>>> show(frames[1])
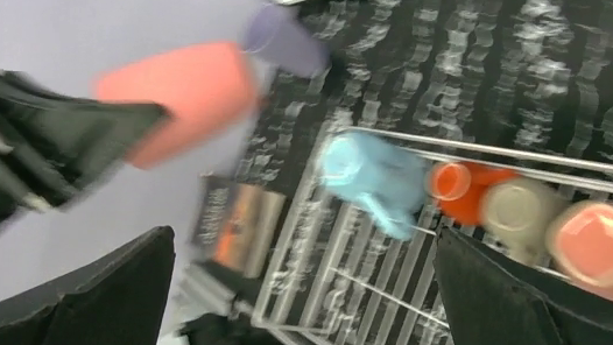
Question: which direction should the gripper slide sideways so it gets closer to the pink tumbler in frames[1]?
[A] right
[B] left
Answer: [B]

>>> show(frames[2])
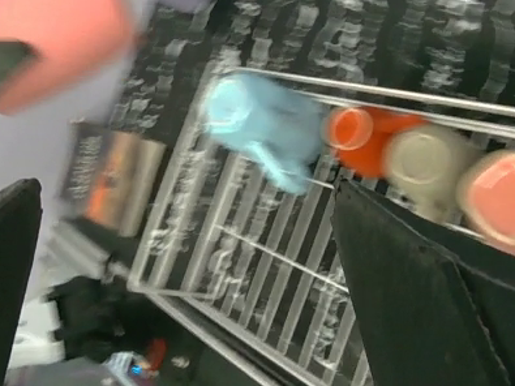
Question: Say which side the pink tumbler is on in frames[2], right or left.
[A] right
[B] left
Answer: [B]

